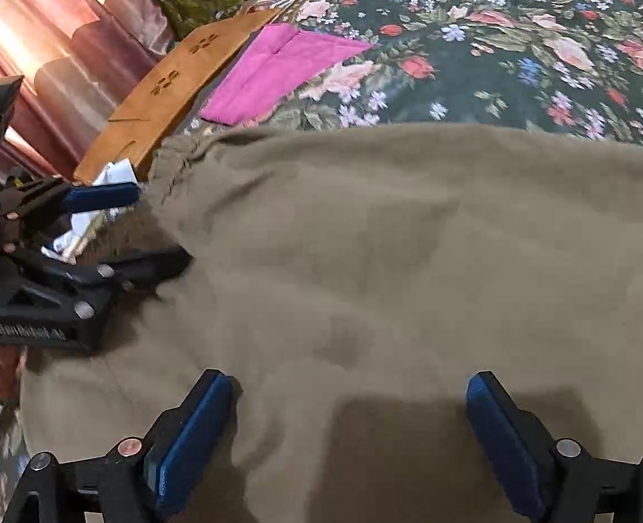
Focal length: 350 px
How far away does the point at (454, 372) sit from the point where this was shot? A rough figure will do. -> That's 11 cm.
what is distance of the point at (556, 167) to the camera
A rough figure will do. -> The point at (556, 167) sits about 13 cm away.
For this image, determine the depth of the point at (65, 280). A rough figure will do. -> Looks like 12 cm.
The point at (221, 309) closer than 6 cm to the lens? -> No.
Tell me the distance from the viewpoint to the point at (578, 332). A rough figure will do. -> About 10 cm.
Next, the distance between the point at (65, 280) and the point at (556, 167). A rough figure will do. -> Somewhere around 23 cm.
